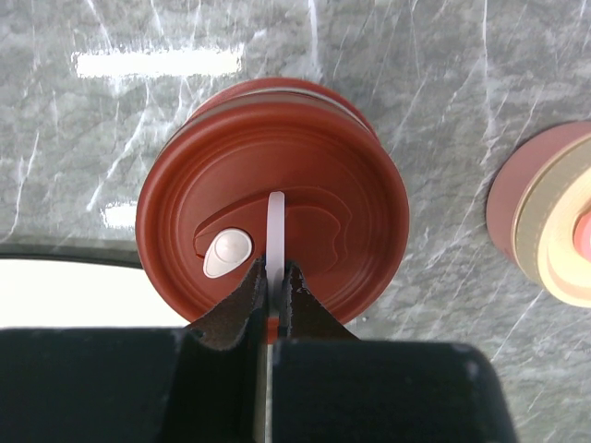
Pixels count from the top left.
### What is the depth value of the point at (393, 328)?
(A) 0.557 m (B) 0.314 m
(B) 0.314 m

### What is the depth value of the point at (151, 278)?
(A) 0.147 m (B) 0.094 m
(A) 0.147 m

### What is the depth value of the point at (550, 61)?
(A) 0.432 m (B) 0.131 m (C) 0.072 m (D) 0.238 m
(D) 0.238 m

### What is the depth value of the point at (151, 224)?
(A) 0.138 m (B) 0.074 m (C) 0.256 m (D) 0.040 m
(A) 0.138 m

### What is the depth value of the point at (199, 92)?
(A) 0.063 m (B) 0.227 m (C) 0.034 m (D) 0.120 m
(B) 0.227 m

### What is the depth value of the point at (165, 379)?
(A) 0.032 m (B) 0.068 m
(A) 0.032 m

